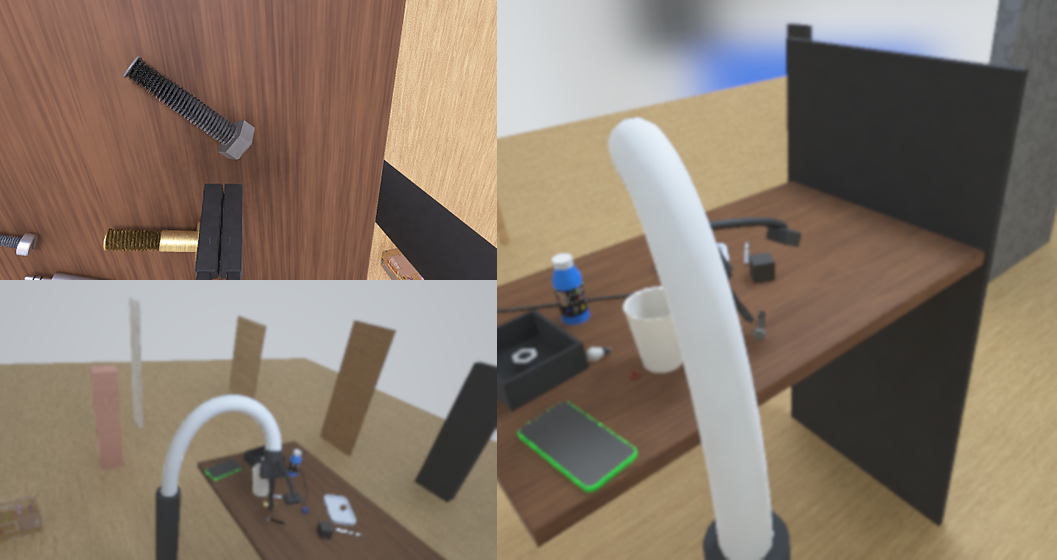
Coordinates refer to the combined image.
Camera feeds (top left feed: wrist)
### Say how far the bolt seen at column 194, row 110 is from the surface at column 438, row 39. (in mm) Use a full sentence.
From the bolt seen at column 194, row 110 to the surface at column 438, row 39 it is 1238 mm.

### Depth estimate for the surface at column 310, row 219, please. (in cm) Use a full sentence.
The estimated depth of the surface at column 310, row 219 from the camera is 18.9 cm.

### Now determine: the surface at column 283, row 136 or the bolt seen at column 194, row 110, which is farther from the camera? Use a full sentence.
Of the pair the surface at column 283, row 136 and the bolt seen at column 194, row 110, the one farther out is the surface at column 283, row 136.

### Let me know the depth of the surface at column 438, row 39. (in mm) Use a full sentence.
The surface at column 438, row 39 sits 1060 mm from the camera.

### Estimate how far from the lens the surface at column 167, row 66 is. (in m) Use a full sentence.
The distance from the camera to the surface at column 167, row 66 is 0.135 m.

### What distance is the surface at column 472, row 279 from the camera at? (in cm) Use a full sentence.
The range from the camera to the surface at column 472, row 279 is 30.6 cm.

